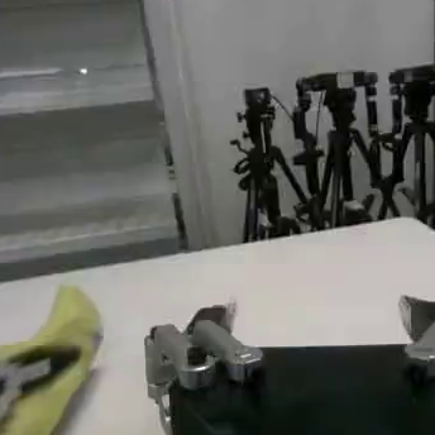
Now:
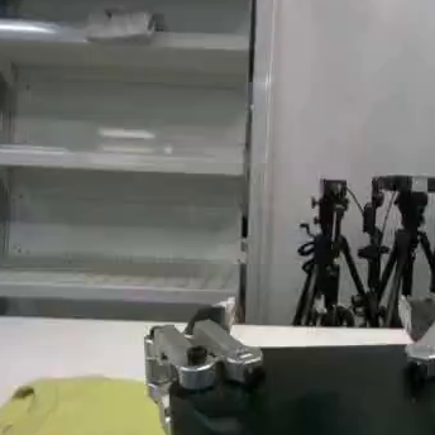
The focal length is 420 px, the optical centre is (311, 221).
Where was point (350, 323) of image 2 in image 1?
[297, 230]
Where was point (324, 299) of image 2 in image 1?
[267, 213]
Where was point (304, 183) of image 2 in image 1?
[222, 96]
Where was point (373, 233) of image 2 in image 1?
[306, 138]
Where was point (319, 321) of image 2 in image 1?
[266, 235]
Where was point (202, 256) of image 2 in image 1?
[134, 192]
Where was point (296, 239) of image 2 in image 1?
[228, 156]
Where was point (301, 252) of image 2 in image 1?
[236, 171]
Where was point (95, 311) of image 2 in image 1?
[33, 271]
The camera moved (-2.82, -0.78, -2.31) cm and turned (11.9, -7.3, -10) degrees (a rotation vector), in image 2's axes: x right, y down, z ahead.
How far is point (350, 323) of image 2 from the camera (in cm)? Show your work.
Match in image 1: (297, 230)
Lens distortion: small
Without the rotation = (297, 230) rotated by (-11.9, 7.3, 10) degrees = (342, 321)
Parallax in x = 342 - 350 = -8 px, too small to triangulate
Depth by eye ≈ 128.8 cm
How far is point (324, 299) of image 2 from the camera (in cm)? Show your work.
Match in image 1: (267, 213)
Lens distortion: small
Without the rotation = (267, 213) rotated by (-11.9, 7.3, 10) degrees = (315, 298)
Parallax in x = 315 - 324 = -9 px, too small to triangulate
Depth by eye ≈ 126.2 cm
